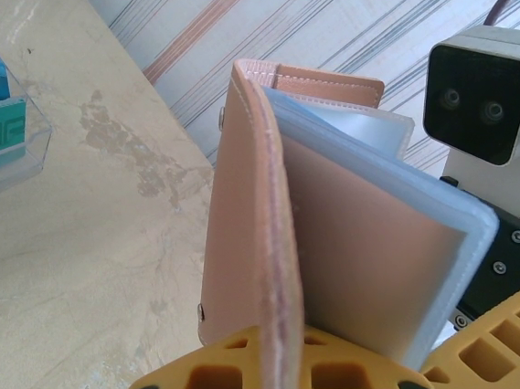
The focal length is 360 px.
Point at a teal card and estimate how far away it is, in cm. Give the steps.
Pixel: (4, 117)
Endpoints: (4, 99), (4, 149)
Size in pixels = 149 − 99 = 50 px
Real size ≈ 4.1 cm
Distance from the camera = focal length × real size / size in pixels = 360 × 4.1 / 50 = 29.5 cm
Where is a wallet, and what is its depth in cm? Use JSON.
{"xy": [336, 239], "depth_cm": 7.8}
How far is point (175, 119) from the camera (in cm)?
63.7
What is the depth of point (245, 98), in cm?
9.1
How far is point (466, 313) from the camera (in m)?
0.16
